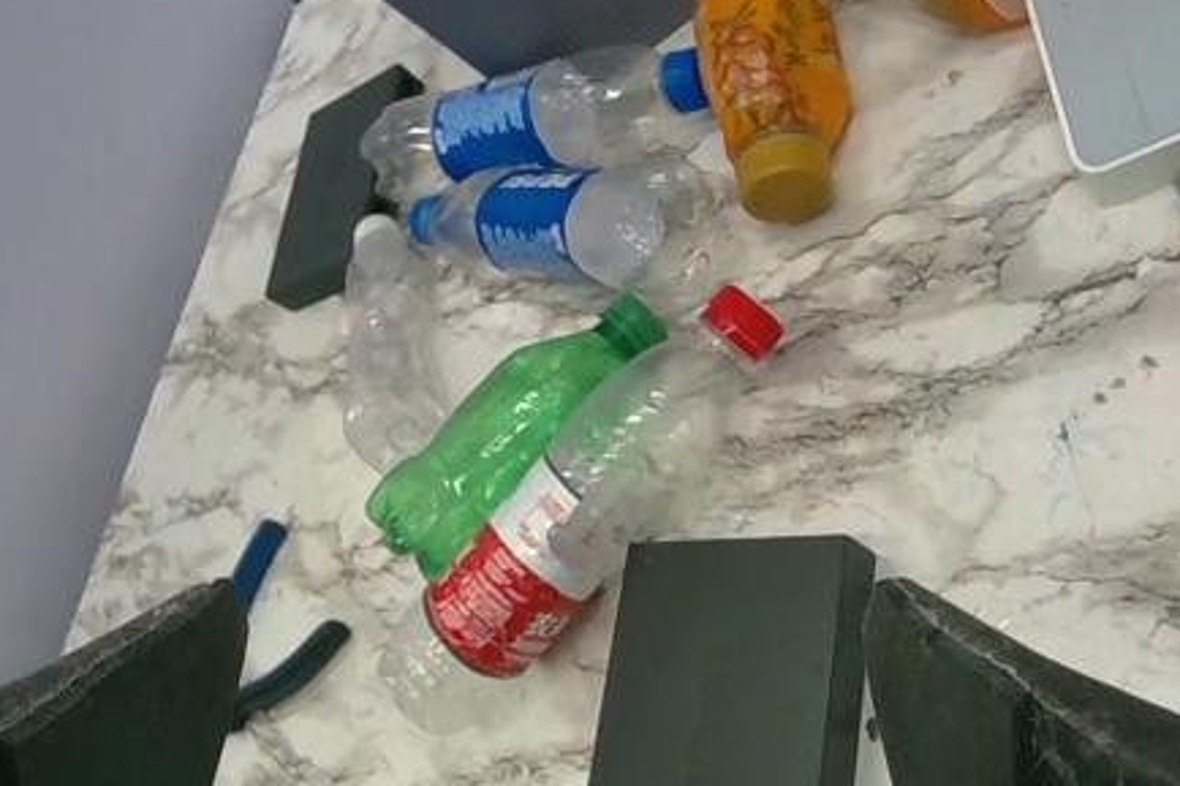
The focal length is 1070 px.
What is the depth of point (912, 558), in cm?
38.7
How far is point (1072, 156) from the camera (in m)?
0.380
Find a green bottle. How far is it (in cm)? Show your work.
Location: (433, 501)
Edge pixels: (391, 546), (637, 300)
Size in the image = √((637 − 391)² + (546 − 300)²) = 348 px
Real size ≈ 15.8 cm
Distance from the camera = focal length × real size / size in the image = 1070 × 15.8 / 348 = 48.6 cm
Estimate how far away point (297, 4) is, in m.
1.002
